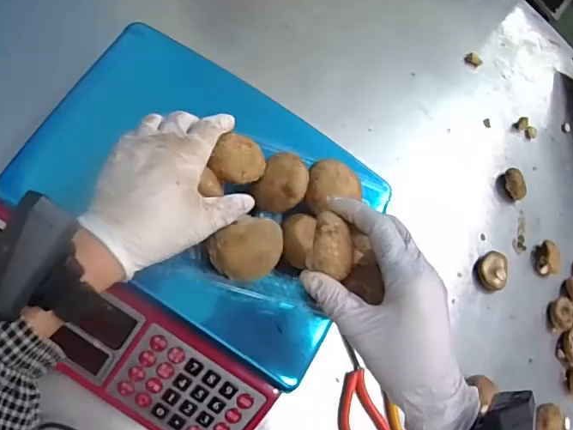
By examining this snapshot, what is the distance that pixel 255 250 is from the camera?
1.292 ft

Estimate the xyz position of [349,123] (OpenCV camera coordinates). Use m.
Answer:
(0.082, -0.113, 0.650)

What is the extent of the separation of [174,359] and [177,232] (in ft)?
0.465

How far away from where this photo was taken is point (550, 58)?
885mm

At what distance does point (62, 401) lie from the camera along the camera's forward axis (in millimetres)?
431

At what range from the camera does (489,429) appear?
0.929ft

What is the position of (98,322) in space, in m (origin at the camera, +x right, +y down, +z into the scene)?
(-0.153, 0.089, 0.407)

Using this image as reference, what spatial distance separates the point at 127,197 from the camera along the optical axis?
313 mm

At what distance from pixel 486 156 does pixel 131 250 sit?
575mm

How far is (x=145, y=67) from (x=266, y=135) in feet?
0.407

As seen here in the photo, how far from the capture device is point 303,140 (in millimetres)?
476

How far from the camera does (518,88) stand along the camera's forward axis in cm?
81.6

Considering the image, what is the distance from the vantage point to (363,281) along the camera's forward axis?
1.105 ft

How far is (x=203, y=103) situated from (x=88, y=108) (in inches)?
3.99

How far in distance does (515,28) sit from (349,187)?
67.4 cm

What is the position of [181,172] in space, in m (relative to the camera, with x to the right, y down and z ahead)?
(-0.068, -0.028, 0.337)

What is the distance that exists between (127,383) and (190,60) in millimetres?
296

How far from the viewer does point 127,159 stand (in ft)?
1.113
